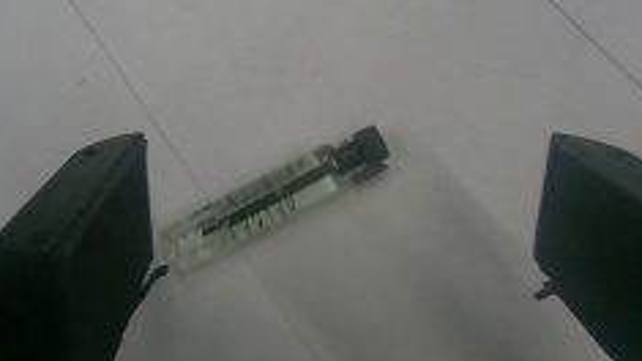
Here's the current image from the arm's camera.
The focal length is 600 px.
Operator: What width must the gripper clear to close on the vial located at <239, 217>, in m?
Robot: About 0.011 m
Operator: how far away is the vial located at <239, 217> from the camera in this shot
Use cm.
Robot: About 12.9 cm
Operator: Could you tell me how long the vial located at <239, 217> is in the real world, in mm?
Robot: About 54 mm
